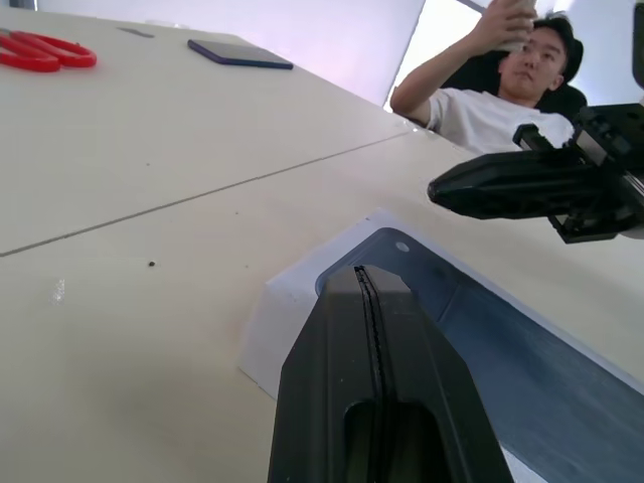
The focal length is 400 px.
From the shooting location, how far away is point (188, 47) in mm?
566

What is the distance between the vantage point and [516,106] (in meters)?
0.959

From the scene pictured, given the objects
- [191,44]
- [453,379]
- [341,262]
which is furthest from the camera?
[191,44]

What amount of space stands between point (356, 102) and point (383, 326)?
64.9 cm

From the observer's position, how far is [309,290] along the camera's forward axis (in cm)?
13.8

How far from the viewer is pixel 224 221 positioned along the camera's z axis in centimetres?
23.9

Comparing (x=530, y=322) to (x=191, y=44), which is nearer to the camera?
(x=530, y=322)

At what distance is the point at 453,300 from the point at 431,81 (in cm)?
80.0

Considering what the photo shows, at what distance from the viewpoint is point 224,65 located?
0.549m

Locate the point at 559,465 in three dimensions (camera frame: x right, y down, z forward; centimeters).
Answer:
(7.4, 6.8, 12.0)

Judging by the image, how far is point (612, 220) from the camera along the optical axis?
0.650 feet

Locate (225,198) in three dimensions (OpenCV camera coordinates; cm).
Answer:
(-6.3, -3.0, 26.1)

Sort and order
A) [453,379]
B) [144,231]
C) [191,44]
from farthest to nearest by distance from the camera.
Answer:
[191,44]
[144,231]
[453,379]

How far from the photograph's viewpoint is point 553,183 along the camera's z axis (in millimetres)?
185

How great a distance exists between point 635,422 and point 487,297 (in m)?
0.069

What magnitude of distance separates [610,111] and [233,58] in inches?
19.66

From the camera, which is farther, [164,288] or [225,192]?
[225,192]

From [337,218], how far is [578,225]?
0.148 metres

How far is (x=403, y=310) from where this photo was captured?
0.072 m

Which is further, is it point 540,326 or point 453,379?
point 540,326

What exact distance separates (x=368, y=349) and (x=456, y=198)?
147 mm

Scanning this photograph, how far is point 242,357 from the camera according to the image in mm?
156

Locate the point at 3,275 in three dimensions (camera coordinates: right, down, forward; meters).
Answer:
(-0.129, 0.013, 0.159)
